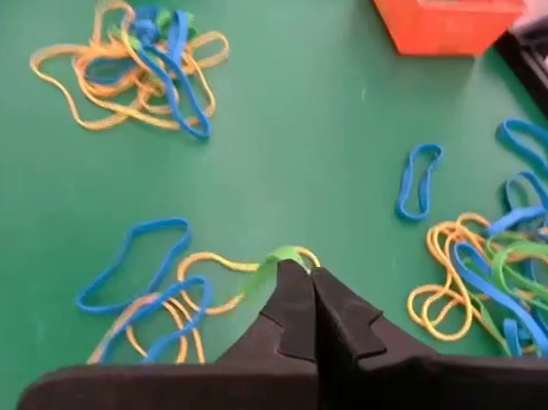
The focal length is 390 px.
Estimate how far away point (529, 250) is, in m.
0.247
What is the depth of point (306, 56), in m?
0.350
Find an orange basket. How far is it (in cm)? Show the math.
Position in the image: (437, 28)
Endpoints: (387, 27), (509, 27)
Span in pixels = 509 − 387 = 122 px
Actual span ≈ 10.7 cm
Depth = focal length × actual span ÷ span in pixels = 390 × 10.7 ÷ 122 = 34.2 cm
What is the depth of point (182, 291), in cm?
21.7
